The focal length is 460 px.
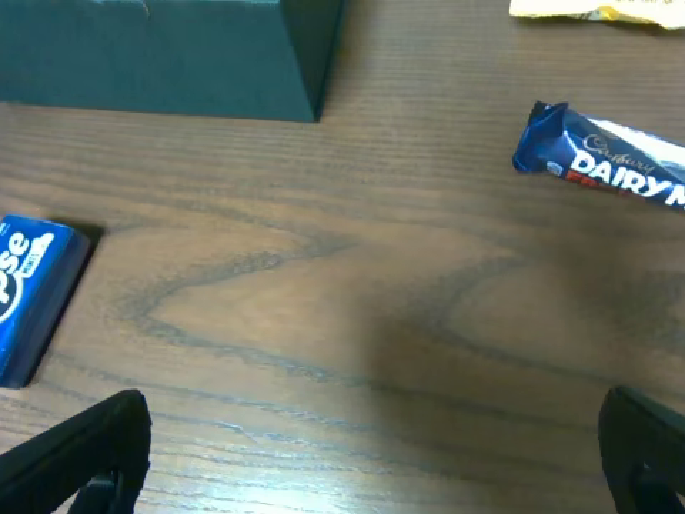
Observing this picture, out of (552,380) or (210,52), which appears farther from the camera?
(210,52)

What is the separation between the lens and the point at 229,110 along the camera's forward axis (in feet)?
0.852

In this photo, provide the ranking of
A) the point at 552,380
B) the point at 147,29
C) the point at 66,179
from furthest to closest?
the point at 66,179 → the point at 147,29 → the point at 552,380

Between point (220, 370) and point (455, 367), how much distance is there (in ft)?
0.343

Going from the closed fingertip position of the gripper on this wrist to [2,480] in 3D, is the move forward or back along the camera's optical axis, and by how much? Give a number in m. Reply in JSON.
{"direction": "back", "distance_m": 0.029}

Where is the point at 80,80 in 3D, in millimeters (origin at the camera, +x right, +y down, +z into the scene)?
(-142, -96, 257)

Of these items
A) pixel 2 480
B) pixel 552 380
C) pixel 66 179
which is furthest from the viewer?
pixel 66 179

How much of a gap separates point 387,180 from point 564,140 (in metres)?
0.085

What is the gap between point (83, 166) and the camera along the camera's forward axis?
0.874 ft

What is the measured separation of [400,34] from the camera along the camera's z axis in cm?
27.3

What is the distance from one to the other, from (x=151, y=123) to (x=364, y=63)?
12.8 cm

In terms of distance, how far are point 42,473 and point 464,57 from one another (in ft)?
0.870

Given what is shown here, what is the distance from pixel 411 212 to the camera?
0.228 m

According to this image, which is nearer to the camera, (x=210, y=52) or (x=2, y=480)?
(x=2, y=480)

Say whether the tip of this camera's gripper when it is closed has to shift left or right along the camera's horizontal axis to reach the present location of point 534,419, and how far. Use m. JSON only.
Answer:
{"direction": "right", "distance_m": 0.074}

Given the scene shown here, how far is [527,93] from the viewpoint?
245 mm

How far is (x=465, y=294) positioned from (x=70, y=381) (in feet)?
0.611

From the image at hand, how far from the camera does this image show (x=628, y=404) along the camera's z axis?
0.269ft

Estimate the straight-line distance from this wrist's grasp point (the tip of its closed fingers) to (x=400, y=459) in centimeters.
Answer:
10.6

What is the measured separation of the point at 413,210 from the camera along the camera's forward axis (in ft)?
0.748

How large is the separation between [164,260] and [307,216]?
0.075 m

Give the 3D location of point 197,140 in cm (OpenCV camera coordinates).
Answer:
(-8.1, -6.5, 26.3)

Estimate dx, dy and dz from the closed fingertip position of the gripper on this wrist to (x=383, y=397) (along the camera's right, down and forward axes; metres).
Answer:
(0.013, 0.026, 0.102)

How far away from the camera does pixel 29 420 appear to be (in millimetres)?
215

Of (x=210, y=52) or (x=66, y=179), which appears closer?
(x=210, y=52)

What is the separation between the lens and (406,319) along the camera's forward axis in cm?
20.8

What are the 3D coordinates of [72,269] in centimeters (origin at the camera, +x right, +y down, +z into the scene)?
(-13.2, 0.6, 23.2)
